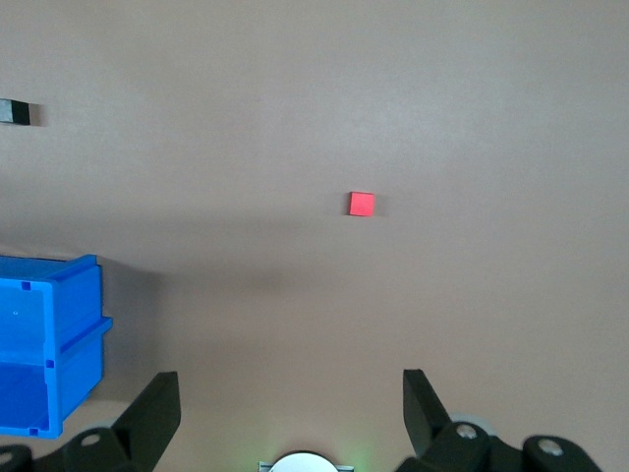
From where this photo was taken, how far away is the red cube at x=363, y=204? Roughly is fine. approx. 613 mm
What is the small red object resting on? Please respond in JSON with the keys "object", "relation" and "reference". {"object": "red cube", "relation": "on", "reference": "grey surface"}
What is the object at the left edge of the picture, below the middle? It is a blue plastic bin.
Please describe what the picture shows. The picture shows a plain greyish surface with a small red cube, a dark block and a blue plastic bin at the left edge, and black gripper parts along the bottom.
